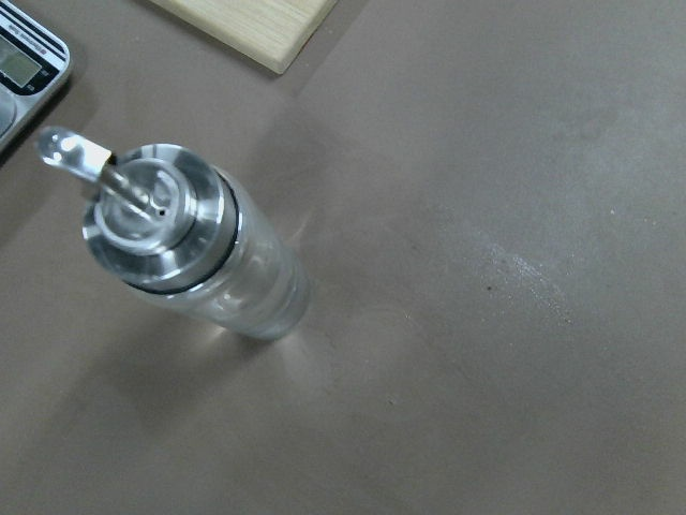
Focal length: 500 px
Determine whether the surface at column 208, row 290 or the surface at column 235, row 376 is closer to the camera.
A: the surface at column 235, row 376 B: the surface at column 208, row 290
B
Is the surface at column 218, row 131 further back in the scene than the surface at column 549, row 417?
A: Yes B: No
A
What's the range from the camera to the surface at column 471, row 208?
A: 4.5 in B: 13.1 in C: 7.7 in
B
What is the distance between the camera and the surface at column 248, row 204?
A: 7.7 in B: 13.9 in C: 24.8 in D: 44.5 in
A
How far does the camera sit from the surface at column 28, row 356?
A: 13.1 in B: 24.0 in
A
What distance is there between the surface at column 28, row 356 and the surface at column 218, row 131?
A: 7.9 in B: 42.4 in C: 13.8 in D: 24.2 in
A
